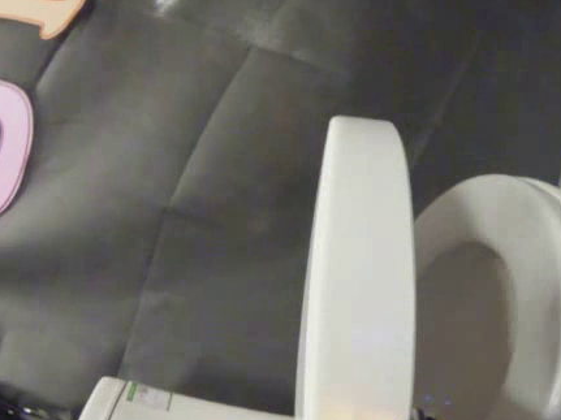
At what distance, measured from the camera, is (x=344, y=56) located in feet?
2.219

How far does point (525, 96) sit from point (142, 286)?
0.801 meters

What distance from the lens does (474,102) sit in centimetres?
69.3

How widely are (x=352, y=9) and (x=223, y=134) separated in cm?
32.7

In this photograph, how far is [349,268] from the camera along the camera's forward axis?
14.5 centimetres

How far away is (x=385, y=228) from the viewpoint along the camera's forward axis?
0.497 feet

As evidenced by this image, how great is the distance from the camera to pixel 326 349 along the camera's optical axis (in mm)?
134

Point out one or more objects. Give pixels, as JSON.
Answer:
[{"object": "open bowl", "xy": [479, 340]}, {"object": "seat ring", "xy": [551, 301]}]

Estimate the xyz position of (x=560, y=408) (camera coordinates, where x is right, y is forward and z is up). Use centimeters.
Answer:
(11.3, 13.3, -9.7)

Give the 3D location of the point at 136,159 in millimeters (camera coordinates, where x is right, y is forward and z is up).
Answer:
(-247, 687, 100)

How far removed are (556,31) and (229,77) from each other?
2.219ft

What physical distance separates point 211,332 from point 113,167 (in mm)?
362

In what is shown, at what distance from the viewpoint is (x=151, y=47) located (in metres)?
0.670

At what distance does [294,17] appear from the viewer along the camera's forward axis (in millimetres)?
668

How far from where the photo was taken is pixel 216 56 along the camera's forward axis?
0.673 m
